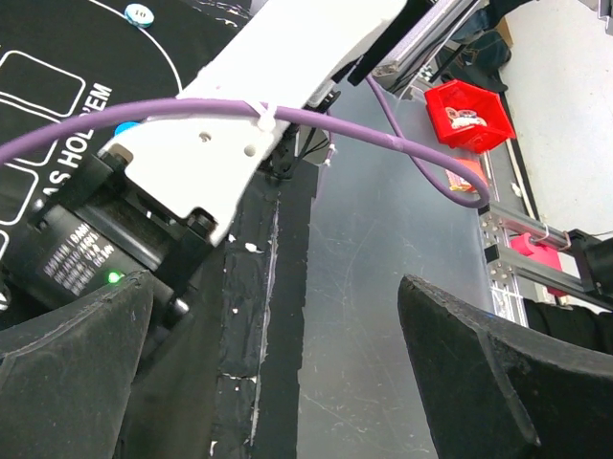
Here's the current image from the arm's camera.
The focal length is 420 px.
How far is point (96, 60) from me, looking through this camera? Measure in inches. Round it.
Around 22in.
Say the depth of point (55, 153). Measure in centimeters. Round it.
Around 46cm.
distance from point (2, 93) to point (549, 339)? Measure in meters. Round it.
Around 0.58m.
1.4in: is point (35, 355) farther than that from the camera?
Yes.
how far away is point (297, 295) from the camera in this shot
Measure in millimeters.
Around 552mm.
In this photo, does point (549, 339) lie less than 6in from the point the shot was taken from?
Yes.
